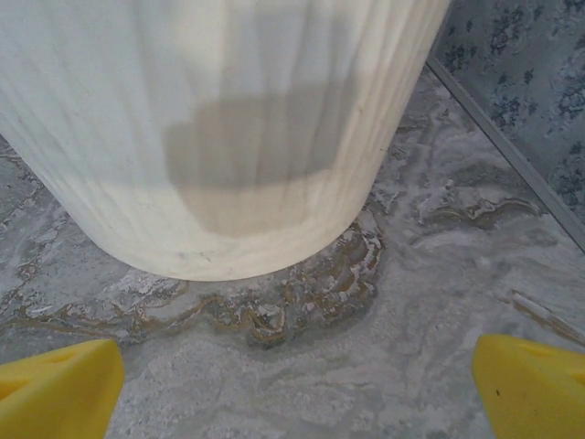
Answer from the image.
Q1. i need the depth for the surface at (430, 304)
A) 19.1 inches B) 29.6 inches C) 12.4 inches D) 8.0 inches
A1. D) 8.0 inches

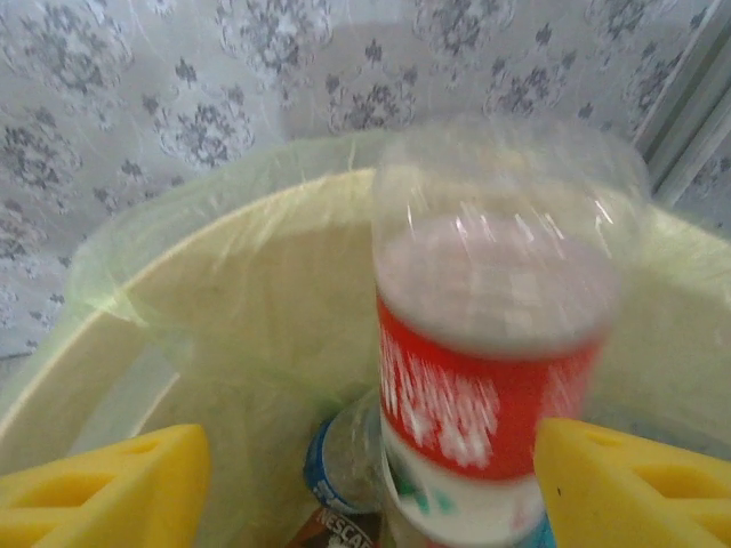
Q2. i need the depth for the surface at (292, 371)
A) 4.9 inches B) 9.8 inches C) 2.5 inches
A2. B) 9.8 inches

